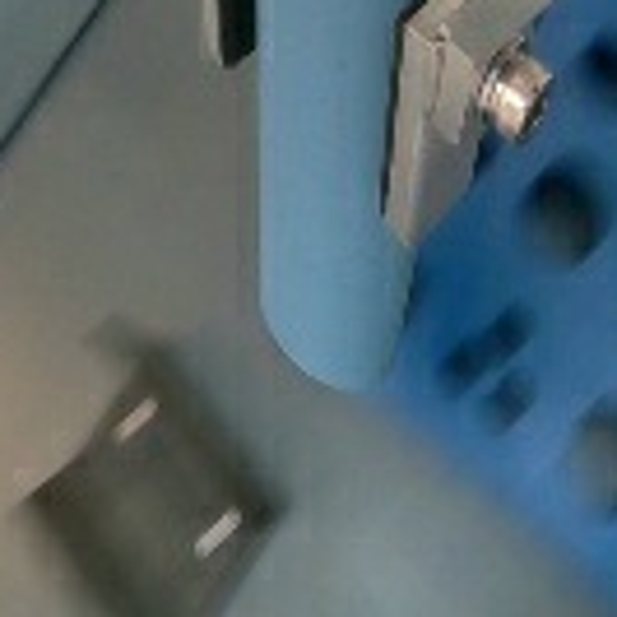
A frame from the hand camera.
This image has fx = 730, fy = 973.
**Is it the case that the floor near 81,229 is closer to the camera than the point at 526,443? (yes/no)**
No

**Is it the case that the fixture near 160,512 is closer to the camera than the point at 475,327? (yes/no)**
No

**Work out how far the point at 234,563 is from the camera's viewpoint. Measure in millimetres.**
About 440 millimetres

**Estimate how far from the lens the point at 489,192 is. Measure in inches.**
About 15.6 inches

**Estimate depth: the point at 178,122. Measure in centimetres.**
About 49.3 centimetres

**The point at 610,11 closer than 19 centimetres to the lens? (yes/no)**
No

